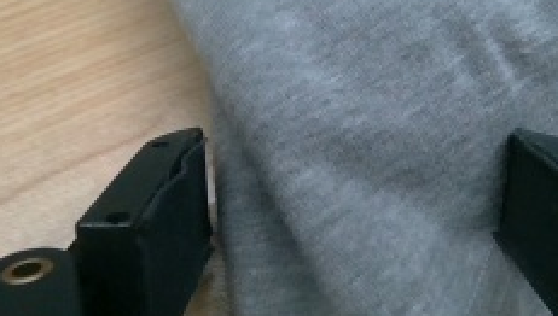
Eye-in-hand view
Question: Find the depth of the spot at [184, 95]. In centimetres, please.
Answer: About 12 cm

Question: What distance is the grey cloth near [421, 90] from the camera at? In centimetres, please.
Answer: About 9 cm

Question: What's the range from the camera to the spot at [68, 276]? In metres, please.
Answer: About 0.06 m

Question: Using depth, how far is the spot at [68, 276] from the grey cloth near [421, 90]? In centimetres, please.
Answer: About 6 cm

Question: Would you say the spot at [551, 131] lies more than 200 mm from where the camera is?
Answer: No

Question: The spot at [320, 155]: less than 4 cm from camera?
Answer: No

